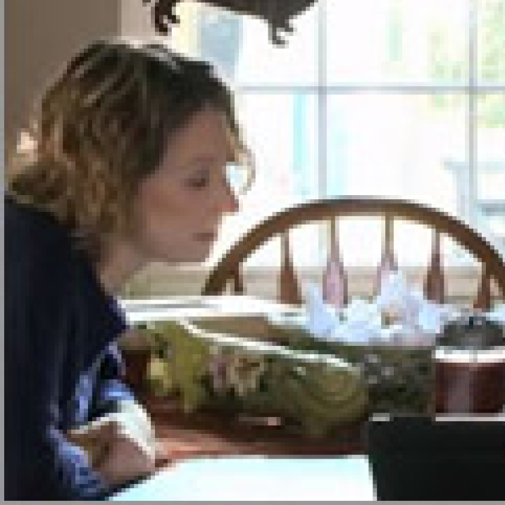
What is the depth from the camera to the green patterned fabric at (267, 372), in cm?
383.4
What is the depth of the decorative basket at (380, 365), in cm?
385.4
